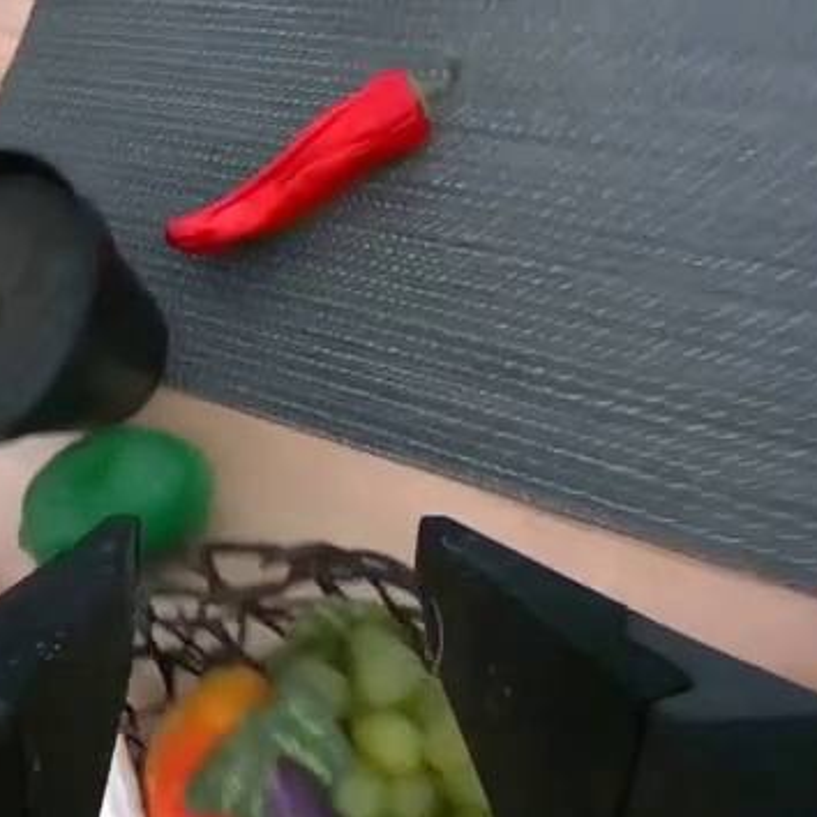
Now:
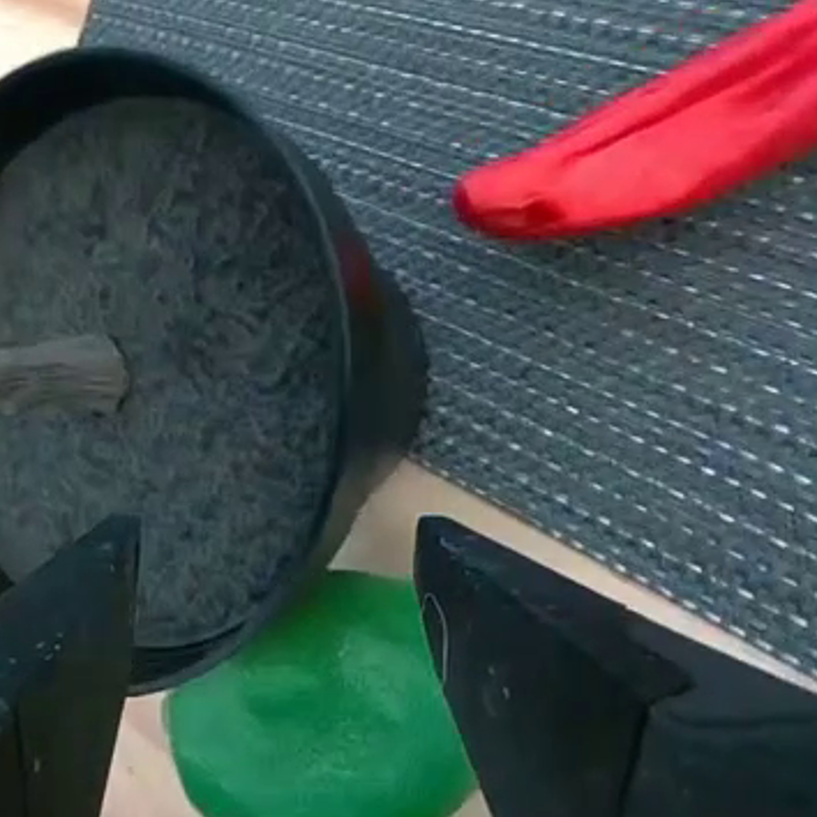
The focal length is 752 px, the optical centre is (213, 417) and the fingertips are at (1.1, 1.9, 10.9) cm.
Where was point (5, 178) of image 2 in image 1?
out of view
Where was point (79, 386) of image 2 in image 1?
out of view
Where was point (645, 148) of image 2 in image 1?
[246, 205]
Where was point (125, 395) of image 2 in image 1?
out of view
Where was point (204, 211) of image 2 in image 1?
[40, 229]
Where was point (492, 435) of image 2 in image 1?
[204, 362]
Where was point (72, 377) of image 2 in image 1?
out of view
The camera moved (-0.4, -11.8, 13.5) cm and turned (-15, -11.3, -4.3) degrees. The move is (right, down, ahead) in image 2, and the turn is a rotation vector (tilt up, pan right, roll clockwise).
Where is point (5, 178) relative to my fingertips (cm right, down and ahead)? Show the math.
In image 1: out of view, so can't triangulate
Estimated depth ≈ 17.3 cm
Right of the camera = (x − centre x) × depth ÷ focal length = (5 − 213) × 17.3 ÷ 752 = -4.8 cm
Down from the camera = (y − centre y) × depth ÷ focal length = (178 − 417) × 17.3 ÷ 752 = -5.5 cm
Offset = (right, down, depth) − fingertips = (-4.8, -5.5, 17.3) − (1.1, 1.9, 10.9) = (-5.9, -7.4, 6.4) cm
Is that point where the fingertips would close? no
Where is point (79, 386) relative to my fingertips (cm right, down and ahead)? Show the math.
In image 1: out of view, so can't triangulate
Estimated depth ≈ 15.4 cm
Right of the camera = (x − centre x) × depth ÷ focal length = (79 − 213) × 15.4 ÷ 752 = -2.7 cm
Down from the camera = (y − centre y) × depth ÷ focal length = (386 − 417) × 15.4 ÷ 752 = -0.6 cm
Offset = (right, down, depth) − fingertips = (-2.7, -0.6, 15.4) − (1.1, 1.9, 10.9) = (-3.8, -2.5, 4.5) cm
Is that point where the fingertips would close? no
